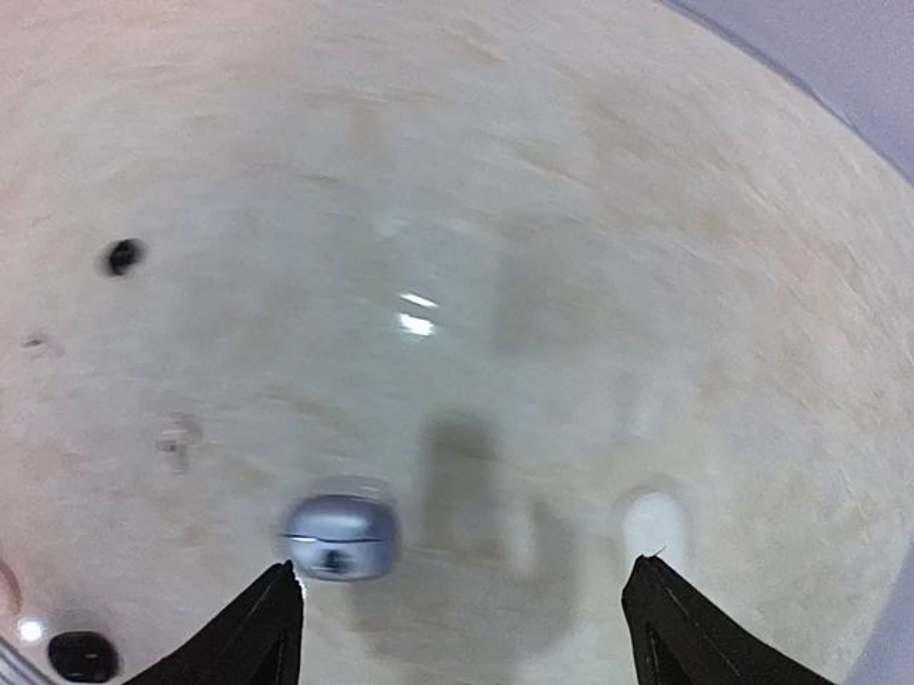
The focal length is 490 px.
Input: From the jaws, how far left or right is the round grey charging case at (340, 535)?
A: right by 6 cm B: left by 6 cm
Output: B
Input: Estimate the camera's range to the round grey charging case.
A: 11 cm B: 16 cm C: 23 cm D: 33 cm
Output: C
